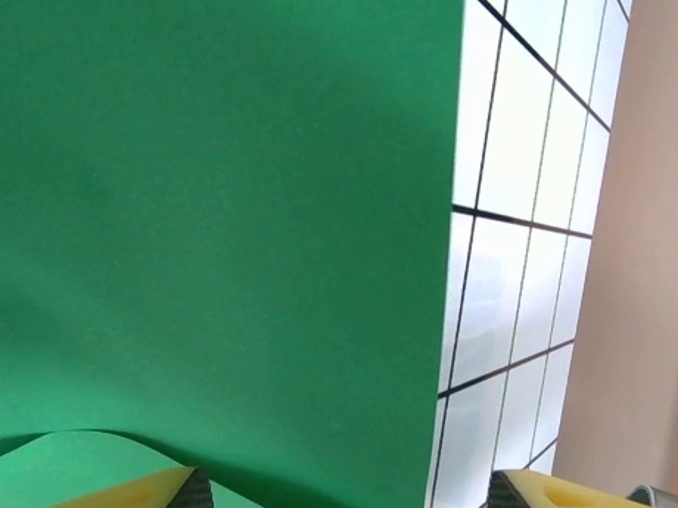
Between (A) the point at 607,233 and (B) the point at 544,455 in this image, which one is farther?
(A) the point at 607,233

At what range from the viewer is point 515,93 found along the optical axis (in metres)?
0.34

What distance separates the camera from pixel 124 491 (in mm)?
80

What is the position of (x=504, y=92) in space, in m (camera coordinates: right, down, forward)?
(0.092, -0.089, 0.325)

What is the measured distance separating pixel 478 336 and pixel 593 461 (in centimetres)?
34.5

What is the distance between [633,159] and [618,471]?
0.32 meters

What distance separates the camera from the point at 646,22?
57.4cm

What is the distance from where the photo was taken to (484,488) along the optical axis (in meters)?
0.40

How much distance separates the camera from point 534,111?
1.208 ft

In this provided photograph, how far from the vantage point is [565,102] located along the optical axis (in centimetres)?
42.1

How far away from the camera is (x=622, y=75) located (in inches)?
22.26

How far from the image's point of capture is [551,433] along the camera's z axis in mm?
544

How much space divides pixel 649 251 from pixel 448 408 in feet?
1.18

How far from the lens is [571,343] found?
0.55 m

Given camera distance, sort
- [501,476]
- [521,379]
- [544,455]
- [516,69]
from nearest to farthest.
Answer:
[501,476], [516,69], [521,379], [544,455]

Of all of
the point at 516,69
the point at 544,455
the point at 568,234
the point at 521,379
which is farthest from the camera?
the point at 544,455

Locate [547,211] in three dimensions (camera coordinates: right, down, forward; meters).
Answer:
(0.151, -0.031, 0.424)

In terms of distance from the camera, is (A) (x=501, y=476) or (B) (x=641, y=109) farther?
(B) (x=641, y=109)

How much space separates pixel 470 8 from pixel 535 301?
0.23m

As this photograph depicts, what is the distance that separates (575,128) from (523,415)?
22.7 centimetres

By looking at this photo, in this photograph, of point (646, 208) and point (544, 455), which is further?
point (646, 208)

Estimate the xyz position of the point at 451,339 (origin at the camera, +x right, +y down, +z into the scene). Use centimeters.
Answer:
(6.1, 4.6, 31.3)

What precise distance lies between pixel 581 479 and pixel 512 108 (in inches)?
17.25
